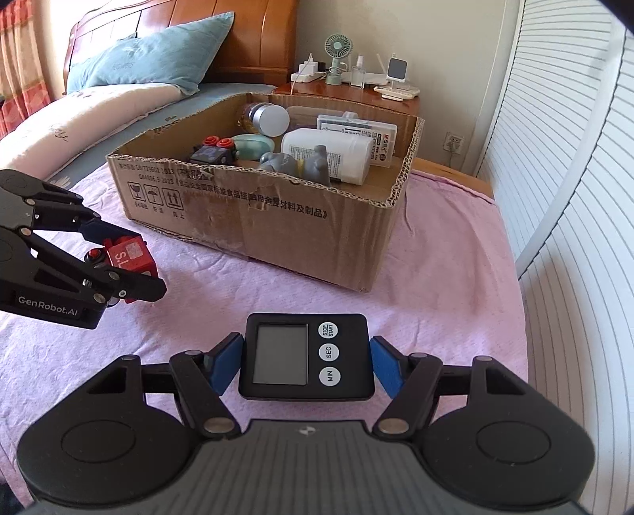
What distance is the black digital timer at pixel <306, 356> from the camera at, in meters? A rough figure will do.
Maybe 0.13 meters.

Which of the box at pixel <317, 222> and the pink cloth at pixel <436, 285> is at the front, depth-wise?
The box, I think.

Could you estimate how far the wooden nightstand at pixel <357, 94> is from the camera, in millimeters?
Around 853 millimeters.

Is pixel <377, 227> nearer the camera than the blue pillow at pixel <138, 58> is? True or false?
true

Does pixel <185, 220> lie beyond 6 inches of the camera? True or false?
true

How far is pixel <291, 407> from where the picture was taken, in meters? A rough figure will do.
Somewhere near 0.16 meters.

